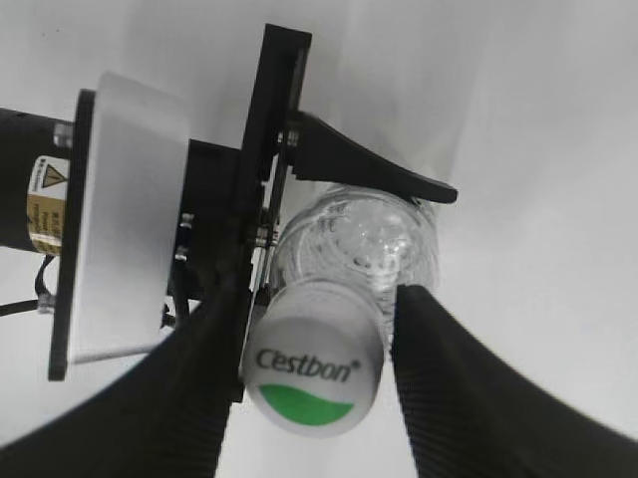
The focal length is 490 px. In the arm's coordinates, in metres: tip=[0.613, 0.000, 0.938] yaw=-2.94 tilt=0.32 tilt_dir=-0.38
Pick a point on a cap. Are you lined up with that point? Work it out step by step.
Cap: pixel (312, 373)
Going straight down, the gripper lands at: (316, 323)
Offset right in the image: about 0.003 m
Offset up in the image: about -0.005 m
Image right, in the arm's axes = (cos(yaw), sin(yaw)) = (cos(-2.94), sin(-2.94)) = (-0.980, -0.200)
Image up, in the arm's axes = (-sin(yaw), cos(yaw)) = (0.200, -0.980)
Move = offset right * image right + offset up * image up = 0.003 * (-0.980, -0.200) + (-0.005) * (0.200, -0.980) = (-0.004, 0.004) m
New position = tip + move = (0.613, 0.000) + (-0.004, 0.004) = (0.609, 0.004) m
Distance to move = sqrt((-0.004)^2 + 0.004^2) = 0.006 m
Lined up (within 0.02 m)? 0.006 < 0.02, so yes
